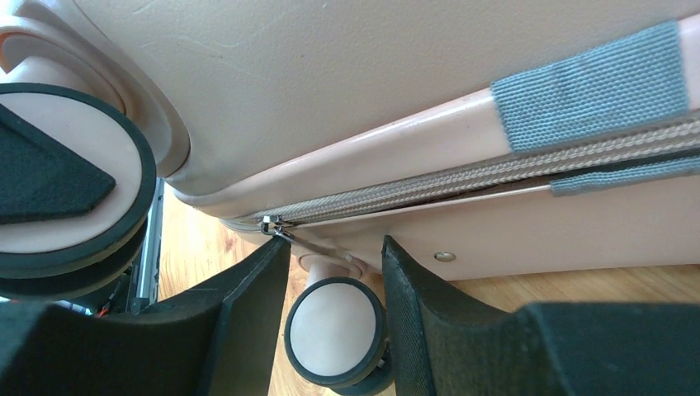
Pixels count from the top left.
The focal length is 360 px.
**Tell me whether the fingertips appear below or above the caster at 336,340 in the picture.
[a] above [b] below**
a

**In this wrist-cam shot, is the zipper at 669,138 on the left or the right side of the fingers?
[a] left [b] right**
b

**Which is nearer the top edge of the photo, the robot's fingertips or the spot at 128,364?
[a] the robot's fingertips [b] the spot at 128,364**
a

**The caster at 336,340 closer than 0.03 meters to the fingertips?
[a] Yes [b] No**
b

